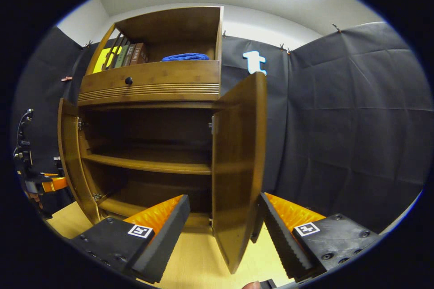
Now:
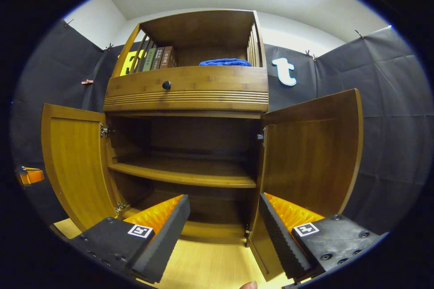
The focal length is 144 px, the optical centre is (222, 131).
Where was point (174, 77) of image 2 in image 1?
[136, 73]
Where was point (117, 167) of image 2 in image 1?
[91, 158]
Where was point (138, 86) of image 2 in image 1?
[106, 82]
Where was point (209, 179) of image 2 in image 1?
[168, 166]
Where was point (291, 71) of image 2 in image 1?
[262, 63]
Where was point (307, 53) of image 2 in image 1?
[281, 46]
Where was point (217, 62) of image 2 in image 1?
[178, 57]
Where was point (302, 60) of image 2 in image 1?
[275, 53]
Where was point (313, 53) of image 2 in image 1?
[287, 46]
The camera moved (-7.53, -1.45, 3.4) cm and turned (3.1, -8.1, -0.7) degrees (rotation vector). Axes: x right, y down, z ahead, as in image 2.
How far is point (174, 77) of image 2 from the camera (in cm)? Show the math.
Same point in image 1: (136, 73)
Lens distortion: too large to triangulate
Estimated depth ≈ 35.9 cm
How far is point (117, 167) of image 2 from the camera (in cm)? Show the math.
Same point in image 1: (91, 158)
Lens distortion: too large to triangulate
Estimated depth ≈ 38.4 cm
